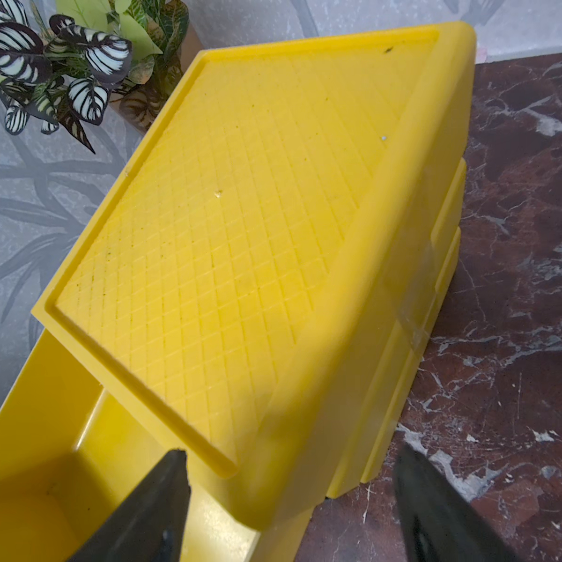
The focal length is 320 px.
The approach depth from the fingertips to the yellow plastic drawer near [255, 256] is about 6.7 centimetres.
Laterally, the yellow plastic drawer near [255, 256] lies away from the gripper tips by 1.7 centimetres left.
